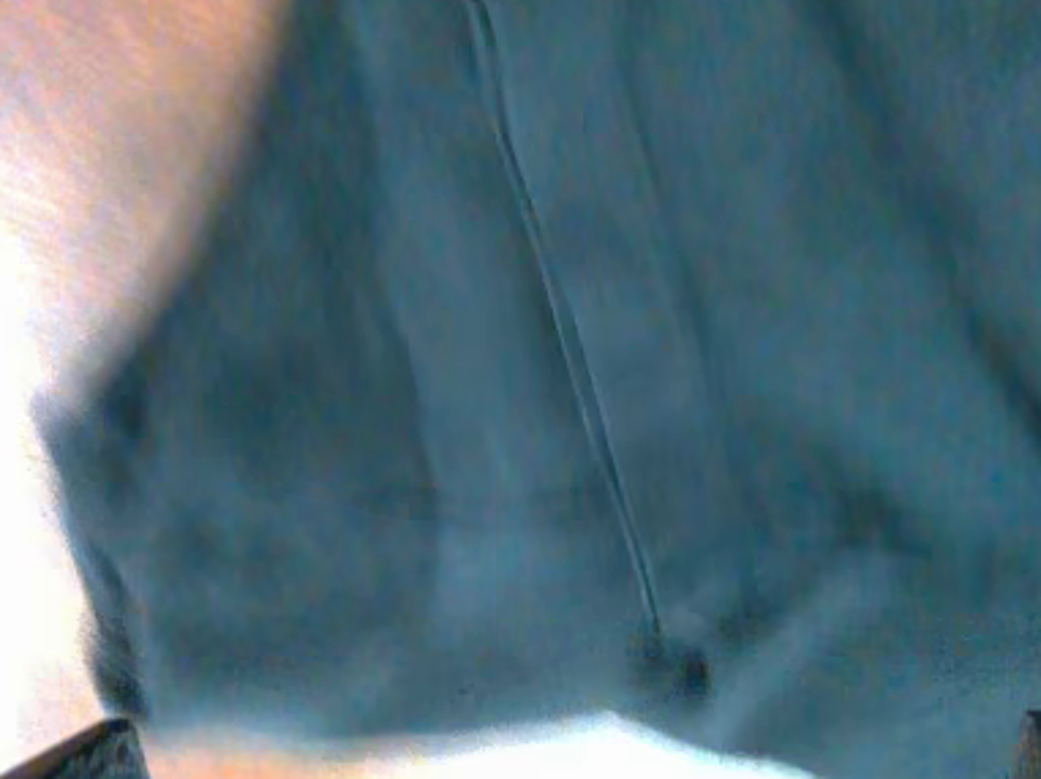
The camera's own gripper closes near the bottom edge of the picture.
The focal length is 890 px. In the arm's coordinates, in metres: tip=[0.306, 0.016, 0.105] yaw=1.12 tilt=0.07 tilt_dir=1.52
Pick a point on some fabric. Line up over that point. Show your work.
Fabric: pixel (786, 377)
Spot straight below the gripper: (552, 388)
Gap right in the image ≈ 0.053 m
Gap up in the image ≈ 0.002 m
Image right, in the arm's axes = (cos(yaw), sin(yaw)) = (cos(1.12), sin(1.12)) = (0.436, 0.900)
Image up, in the arm's axes = (-sin(yaw), cos(yaw)) = (-0.900, 0.436)
Move = gap right × image right + gap up × image up = 0.053 × (0.436, 0.900) + 0.002 × (-0.900, 0.436) = (0.021, 0.049) m
Target = tip + move = (0.306, 0.016) + (0.021, 0.049) = (0.327, 0.065) m
Length of the move = √(0.021² + 0.049²) = 0.053 m
Lined up to begin with (within 0.02 m)? 0.053 ≥ 0.02, so no
